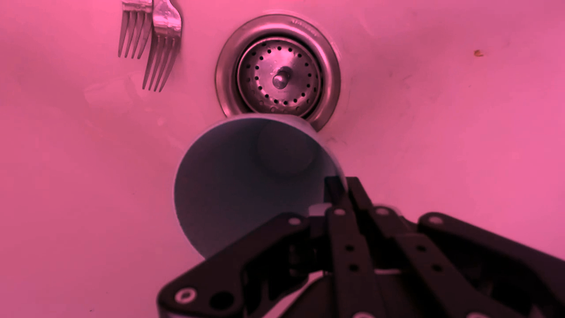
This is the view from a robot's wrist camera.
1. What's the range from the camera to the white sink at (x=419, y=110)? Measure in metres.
About 0.287 m.
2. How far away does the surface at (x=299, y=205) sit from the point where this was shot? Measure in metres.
0.250 m, roughly.
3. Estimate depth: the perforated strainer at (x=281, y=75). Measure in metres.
Approximately 0.305 m.
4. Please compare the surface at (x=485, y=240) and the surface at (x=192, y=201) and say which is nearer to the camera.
The surface at (x=485, y=240) is nearer.
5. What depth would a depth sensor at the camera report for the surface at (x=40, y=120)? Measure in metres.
0.322 m.
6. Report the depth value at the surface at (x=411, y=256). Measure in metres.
Estimated at 0.093 m.
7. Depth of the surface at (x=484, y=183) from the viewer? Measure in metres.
It's about 0.291 m away.
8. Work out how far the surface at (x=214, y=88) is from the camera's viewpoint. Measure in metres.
The depth is 0.312 m.
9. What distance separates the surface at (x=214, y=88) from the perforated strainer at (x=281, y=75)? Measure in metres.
About 0.066 m apart.
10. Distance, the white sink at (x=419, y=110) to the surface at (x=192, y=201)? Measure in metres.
It's about 0.211 m.
